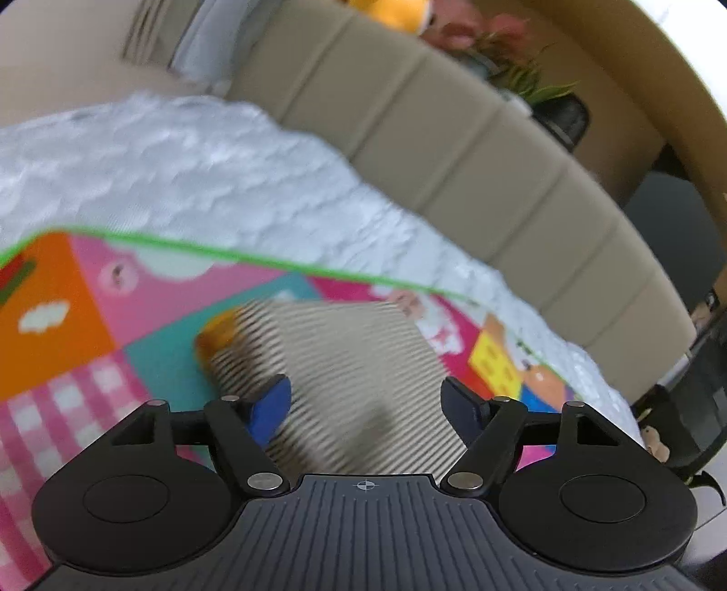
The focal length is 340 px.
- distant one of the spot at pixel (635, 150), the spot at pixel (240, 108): the spot at pixel (635, 150)
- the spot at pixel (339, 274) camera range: 0.373 meters
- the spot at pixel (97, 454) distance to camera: 0.056 meters
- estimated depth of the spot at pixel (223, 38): 0.934 meters
